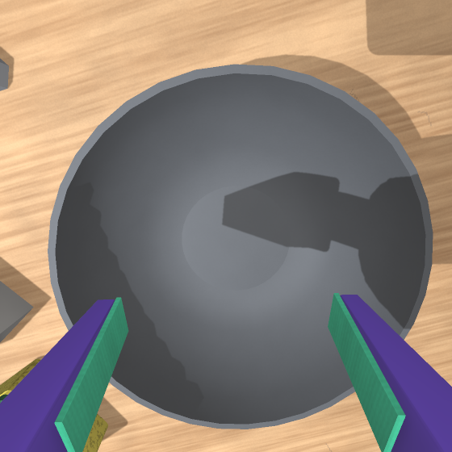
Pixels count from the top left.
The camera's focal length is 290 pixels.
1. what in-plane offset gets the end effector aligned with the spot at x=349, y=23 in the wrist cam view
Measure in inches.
right 2.5, up 3.7
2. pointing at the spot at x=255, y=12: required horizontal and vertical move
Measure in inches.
right 0.6, up 3.8
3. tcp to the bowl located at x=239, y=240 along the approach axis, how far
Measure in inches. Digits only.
3.1
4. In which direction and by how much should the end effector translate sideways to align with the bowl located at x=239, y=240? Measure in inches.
right 0.3
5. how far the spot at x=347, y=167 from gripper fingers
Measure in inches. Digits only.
3.6
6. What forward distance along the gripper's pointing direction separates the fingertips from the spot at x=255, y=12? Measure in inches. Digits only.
4.3
